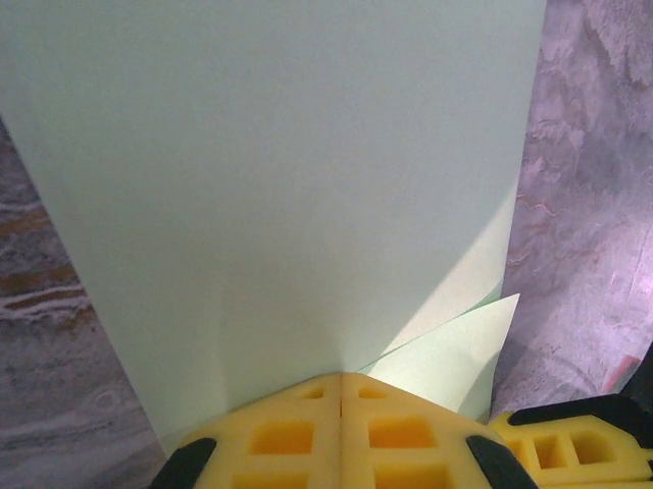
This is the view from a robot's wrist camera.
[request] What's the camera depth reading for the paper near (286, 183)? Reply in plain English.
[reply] The photo places the paper near (286, 183) at a depth of 68 millimeters.
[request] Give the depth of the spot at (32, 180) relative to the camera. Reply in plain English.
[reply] The spot at (32, 180) is at a depth of 46 millimeters.
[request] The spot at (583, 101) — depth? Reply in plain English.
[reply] The spot at (583, 101) lies at roughly 133 millimeters from the camera.
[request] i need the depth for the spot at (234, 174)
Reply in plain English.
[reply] The photo places the spot at (234, 174) at a depth of 61 millimeters.
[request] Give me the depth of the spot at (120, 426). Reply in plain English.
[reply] In camera coordinates, the spot at (120, 426) has a depth of 62 millimeters.
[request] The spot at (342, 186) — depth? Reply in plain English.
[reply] The z-distance from the camera to the spot at (342, 186) is 76 millimeters.
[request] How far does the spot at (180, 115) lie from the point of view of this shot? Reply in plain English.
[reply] In this image, the depth of the spot at (180, 115) is roughly 54 millimeters.
